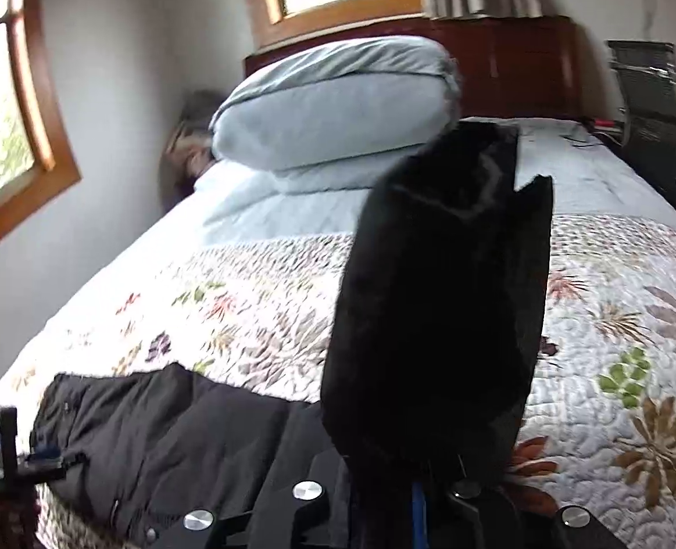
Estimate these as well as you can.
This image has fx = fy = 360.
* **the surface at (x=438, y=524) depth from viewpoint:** 62 millimeters
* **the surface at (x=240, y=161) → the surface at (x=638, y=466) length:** 1167 millimeters
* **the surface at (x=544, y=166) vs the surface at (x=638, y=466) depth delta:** 692 millimeters
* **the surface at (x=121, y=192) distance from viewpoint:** 1724 millimeters
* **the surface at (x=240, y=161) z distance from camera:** 1064 millimeters
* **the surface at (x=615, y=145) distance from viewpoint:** 1191 millimeters
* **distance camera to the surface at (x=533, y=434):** 280 millimeters
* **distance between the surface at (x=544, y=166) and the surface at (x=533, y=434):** 884 millimeters
